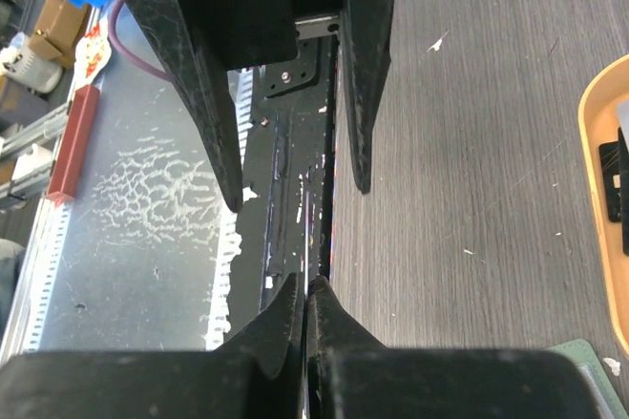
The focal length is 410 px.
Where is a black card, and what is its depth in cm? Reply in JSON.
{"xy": [608, 150], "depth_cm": 25.8}
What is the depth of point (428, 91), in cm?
35.2
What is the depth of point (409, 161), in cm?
34.3
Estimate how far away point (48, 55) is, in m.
2.946
